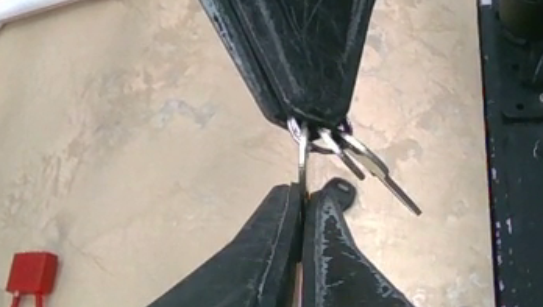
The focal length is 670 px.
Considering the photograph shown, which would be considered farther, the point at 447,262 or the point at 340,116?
the point at 447,262

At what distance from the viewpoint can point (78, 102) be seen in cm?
66.0

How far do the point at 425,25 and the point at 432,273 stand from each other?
23.7 cm

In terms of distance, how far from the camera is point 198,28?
67.2 cm

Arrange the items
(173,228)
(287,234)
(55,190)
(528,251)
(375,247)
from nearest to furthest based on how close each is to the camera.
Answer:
(287,234)
(528,251)
(375,247)
(173,228)
(55,190)

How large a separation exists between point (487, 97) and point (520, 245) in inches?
5.24

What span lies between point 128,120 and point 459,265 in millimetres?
325

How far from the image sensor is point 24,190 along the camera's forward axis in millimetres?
621

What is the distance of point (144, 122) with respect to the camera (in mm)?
627

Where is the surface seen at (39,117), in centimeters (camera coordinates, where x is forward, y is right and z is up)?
(66.1, -21.8, 3.6)

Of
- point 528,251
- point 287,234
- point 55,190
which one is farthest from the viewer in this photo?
point 55,190

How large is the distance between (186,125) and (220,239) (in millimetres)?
120

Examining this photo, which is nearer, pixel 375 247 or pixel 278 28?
pixel 278 28

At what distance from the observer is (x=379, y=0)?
635 millimetres

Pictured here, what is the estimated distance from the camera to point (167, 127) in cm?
61.9

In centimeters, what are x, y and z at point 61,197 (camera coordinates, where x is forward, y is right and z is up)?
(60.7, -18.0, -3.6)

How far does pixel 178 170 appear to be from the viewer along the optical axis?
0.590 metres

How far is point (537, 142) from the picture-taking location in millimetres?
513

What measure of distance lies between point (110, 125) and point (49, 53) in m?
0.130

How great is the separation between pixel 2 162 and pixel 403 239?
0.376 meters

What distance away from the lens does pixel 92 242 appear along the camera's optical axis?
576 millimetres

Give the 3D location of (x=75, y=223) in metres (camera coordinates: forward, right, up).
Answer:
(0.589, -0.162, -0.057)

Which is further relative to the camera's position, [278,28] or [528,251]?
[528,251]
